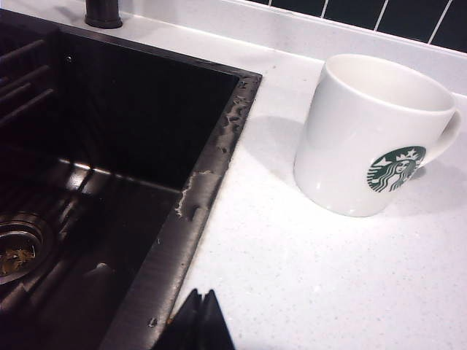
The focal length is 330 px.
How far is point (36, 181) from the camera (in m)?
0.485
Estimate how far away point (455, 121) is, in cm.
25.0
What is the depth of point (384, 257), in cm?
22.0
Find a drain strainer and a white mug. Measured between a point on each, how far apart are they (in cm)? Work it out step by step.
Drain strainer: pixel (26, 237), depth ≈ 42.3 cm
White mug: pixel (381, 119), depth ≈ 19.1 cm
Gap in the image plane ≈ 36.8 cm
Depth gap = 42.3 - 19.1 = 23.2 cm
Distance = sqrt(gap in the image plane^2 + depth gap^2) = sqrt(36.8^2 + 23.2^2) = 43.5 cm
